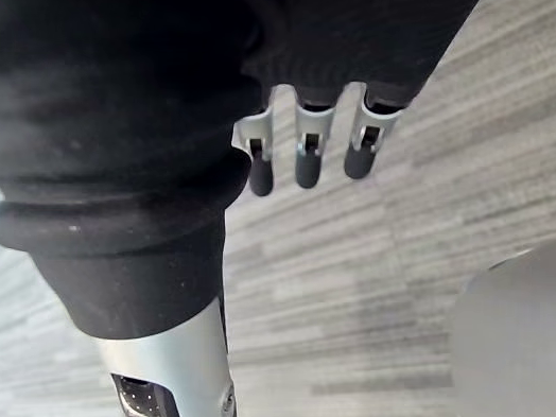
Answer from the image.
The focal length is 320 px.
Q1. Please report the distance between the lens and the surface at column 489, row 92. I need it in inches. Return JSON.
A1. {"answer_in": 16}

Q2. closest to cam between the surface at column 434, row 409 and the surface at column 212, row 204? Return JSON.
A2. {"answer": "surface at column 212, row 204"}

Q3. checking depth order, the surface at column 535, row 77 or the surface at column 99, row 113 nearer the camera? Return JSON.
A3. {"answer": "surface at column 99, row 113"}

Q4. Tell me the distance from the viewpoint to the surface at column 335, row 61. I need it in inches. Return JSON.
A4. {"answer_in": 4}

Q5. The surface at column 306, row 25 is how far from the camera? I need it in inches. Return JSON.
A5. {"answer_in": 3}

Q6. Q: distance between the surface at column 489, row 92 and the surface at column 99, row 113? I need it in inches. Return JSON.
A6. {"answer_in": 19}

